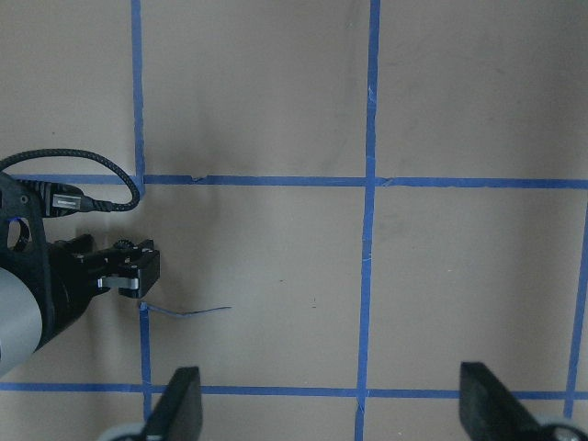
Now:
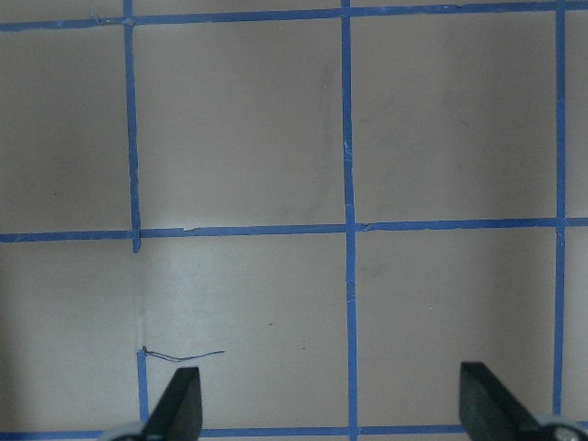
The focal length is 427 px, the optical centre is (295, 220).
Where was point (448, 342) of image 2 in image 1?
[466, 306]
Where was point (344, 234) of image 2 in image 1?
[362, 189]
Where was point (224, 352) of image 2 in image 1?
[230, 308]
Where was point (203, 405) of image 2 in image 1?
[207, 362]
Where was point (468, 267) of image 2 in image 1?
[492, 229]
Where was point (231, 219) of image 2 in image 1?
[243, 167]
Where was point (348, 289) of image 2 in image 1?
[364, 248]
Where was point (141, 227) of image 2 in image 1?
[146, 172]
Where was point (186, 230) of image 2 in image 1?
[193, 177]
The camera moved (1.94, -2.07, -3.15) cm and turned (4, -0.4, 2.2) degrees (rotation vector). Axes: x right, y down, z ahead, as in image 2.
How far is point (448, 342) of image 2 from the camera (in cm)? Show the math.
Match in image 1: (466, 306)
Lens distortion: small
Without the rotation = (466, 306) rotated by (-4, 0.4, -2.2) degrees = (476, 331)
Shift in x = 476 - 448 = 28 px
Pixels from centre = 476 - 295 = 181 px
Depth = (focal length · move right - pixels from centre · move ahead) / shift = (427 · 1.94 - 181 · (-3.15)) / 28 = (828.38 - (-570.15)) / 28 = 1398.53 / 28 = 49.9 cm
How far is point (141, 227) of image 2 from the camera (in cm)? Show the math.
Match in image 1: (146, 172)
Lens distortion: small
Without the rotation = (146, 172) rotated by (-4, 0.4, -2.2) degrees = (149, 208)
Shift in y = 208 - 227 = -19 px
Pixels from centre = 208 - 220 = -12 px
Depth = (focal length · move down - pixels from centre · move ahead) / shift = (427 · (-2.07) - (-12) · (-3.15)) / (-19) = (-883.89 - 37.8) / (-19) = -921.69 / (-19) = 48.5 cm
